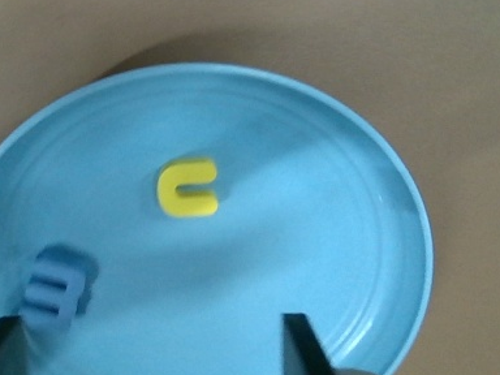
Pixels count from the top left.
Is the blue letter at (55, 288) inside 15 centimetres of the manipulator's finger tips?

Yes.

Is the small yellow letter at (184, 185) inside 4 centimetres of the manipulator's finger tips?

No.

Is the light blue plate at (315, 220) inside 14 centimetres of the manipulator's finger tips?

Yes.

